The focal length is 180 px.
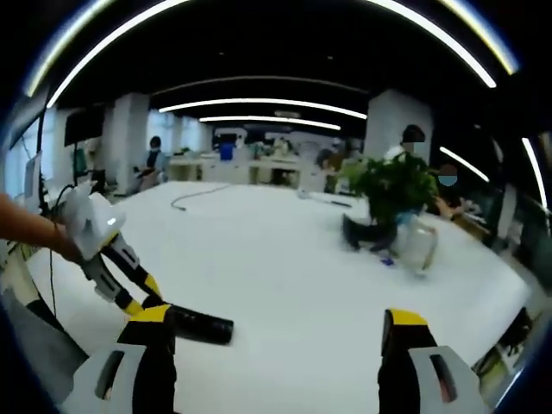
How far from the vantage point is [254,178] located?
2.77 metres

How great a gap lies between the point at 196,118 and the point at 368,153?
4098 millimetres

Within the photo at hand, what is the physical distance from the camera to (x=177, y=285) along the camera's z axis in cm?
30.2

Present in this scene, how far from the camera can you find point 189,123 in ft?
12.24

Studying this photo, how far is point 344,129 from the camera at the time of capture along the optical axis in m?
3.69

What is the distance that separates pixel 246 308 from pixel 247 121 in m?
4.55

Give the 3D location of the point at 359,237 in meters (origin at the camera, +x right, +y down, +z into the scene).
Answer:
(0.242, 0.047, 0.499)

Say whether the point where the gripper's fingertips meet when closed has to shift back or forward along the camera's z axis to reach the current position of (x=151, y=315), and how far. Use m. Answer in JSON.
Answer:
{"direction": "back", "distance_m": 0.057}

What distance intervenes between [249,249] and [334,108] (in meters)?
4.09

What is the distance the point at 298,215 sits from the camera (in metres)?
0.72

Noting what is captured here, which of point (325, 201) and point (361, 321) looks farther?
point (325, 201)

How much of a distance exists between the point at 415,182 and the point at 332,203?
52.6 centimetres

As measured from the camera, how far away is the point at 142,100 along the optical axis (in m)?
2.31

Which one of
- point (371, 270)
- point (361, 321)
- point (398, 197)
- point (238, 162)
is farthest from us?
point (238, 162)

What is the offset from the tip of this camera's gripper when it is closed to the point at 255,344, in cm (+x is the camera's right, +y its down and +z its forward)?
(-4.1, 11.9, 8.9)

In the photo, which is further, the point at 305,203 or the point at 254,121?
the point at 254,121

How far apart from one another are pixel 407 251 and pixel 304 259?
29.7cm

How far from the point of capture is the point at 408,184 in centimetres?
42.2

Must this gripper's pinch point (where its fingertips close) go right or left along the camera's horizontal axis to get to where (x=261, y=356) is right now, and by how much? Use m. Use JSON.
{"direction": "left", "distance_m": 0.032}

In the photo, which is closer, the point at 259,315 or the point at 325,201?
the point at 259,315

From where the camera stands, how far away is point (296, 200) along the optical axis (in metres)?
0.92

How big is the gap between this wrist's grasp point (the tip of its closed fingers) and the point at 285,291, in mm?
214

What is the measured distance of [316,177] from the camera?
251.4 centimetres

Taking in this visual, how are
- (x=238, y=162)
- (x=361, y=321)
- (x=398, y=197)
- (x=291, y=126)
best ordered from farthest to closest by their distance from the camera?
1. (x=291, y=126)
2. (x=238, y=162)
3. (x=398, y=197)
4. (x=361, y=321)

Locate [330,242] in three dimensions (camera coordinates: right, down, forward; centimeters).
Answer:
(16.0, 6.3, 52.4)

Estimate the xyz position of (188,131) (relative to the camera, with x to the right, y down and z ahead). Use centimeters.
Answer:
(-220.3, -224.9, 377.1)

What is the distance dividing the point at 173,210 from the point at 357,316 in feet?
2.33
